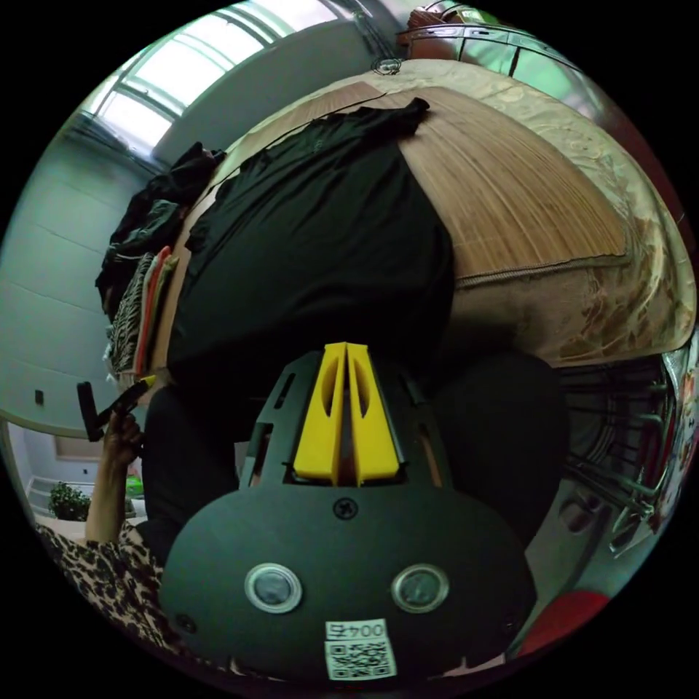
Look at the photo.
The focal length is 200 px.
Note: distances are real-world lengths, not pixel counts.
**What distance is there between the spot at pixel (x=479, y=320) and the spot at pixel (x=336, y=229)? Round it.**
about 8 inches

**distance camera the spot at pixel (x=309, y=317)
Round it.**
about 8 inches

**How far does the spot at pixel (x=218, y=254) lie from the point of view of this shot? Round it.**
about 14 inches

